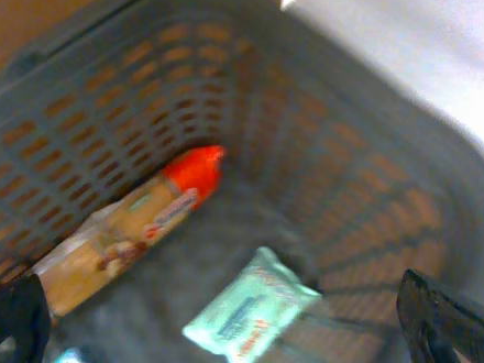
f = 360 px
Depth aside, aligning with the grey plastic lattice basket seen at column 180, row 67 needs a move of 4.0 centimetres to the left and 0.9 centimetres up.
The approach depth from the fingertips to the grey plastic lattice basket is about 26.2 centimetres.
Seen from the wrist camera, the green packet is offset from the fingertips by 2.8 centimetres to the right.
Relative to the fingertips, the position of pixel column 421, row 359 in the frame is lower.
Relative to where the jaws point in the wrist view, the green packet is 22.7 centimetres down.
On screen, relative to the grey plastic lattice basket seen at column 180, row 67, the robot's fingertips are lower.
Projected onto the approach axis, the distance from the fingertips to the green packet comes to 19.3 centimetres.
